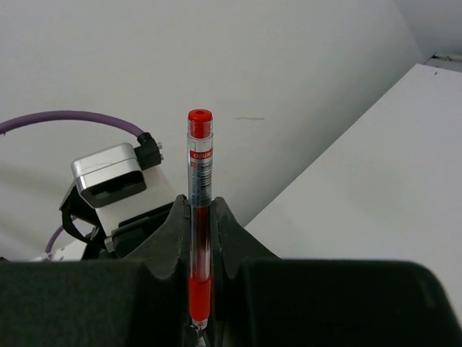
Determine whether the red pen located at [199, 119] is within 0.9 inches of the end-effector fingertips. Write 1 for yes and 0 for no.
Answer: 0
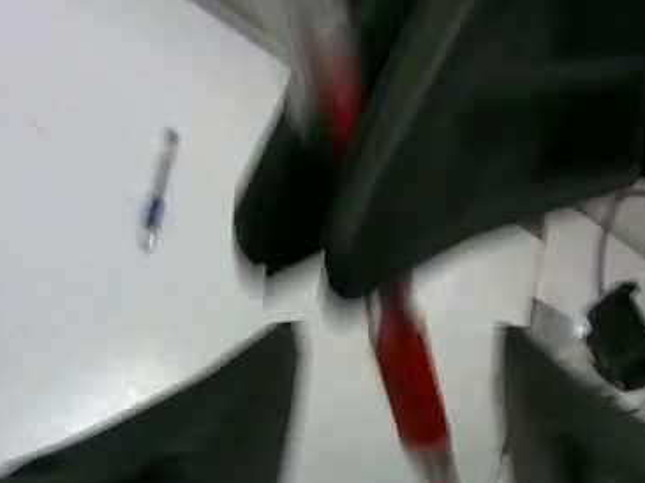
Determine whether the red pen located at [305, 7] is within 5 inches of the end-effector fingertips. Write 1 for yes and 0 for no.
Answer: 1
